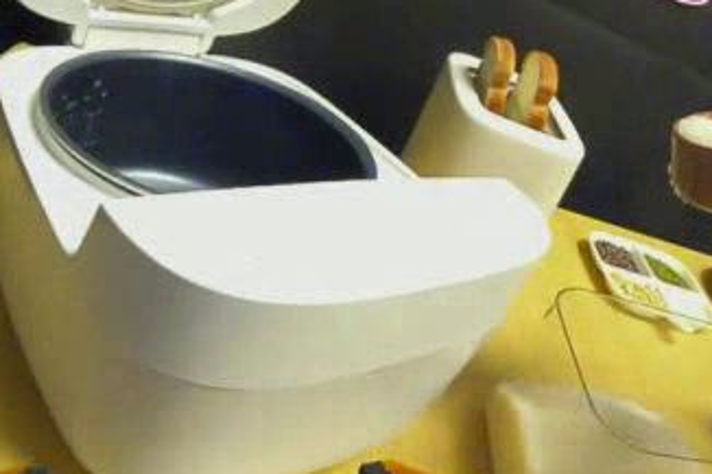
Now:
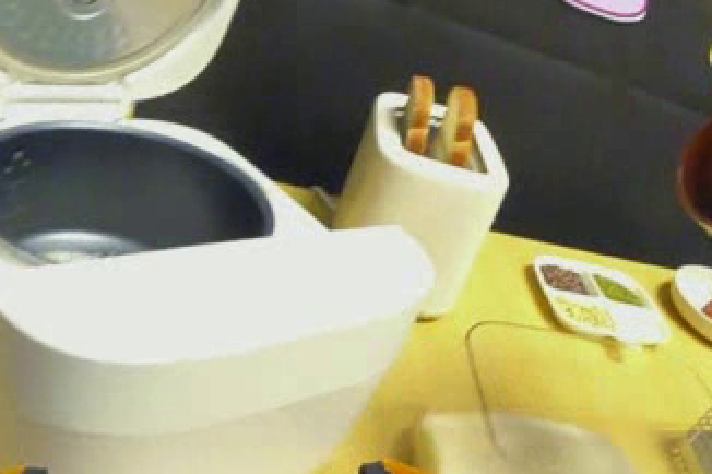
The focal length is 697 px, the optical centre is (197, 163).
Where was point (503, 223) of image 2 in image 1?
[567, 194]
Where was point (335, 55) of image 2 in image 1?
[400, 13]
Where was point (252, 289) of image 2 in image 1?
[385, 230]
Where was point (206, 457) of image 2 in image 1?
[313, 413]
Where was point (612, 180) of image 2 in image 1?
[663, 162]
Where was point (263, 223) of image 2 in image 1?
[362, 168]
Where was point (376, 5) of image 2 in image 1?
out of view
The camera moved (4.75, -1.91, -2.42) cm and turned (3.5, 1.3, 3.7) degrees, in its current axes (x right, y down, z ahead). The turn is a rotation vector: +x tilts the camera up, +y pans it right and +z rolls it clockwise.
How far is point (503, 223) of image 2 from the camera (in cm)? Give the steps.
In image 1: (567, 194)
Lens distortion: too large to triangulate
Estimated depth ≈ 87.2 cm
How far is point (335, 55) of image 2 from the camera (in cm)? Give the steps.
In image 1: (400, 13)
Lens distortion: too large to triangulate
Estimated depth ≈ 81.3 cm
